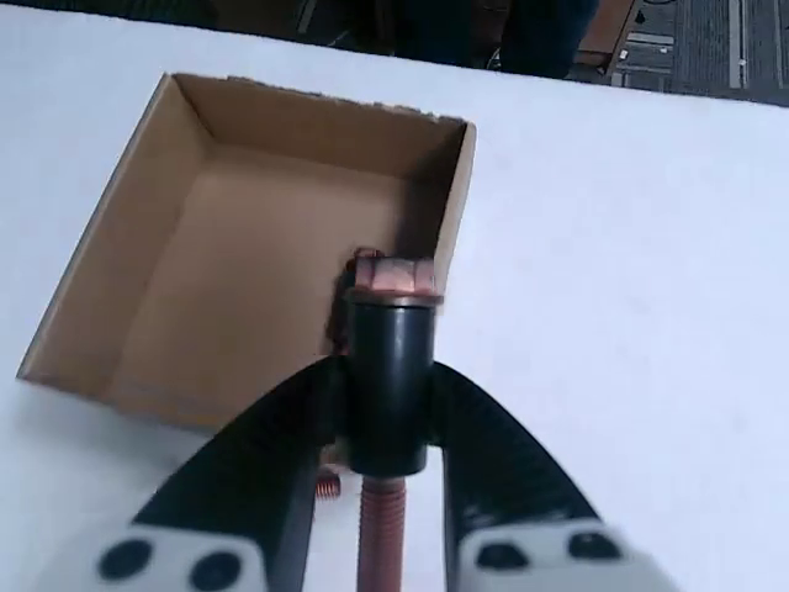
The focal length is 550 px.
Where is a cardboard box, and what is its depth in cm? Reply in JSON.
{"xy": [248, 188], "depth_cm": 30.7}
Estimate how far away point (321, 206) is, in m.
0.303
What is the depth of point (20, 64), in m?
0.342
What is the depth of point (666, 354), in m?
0.265
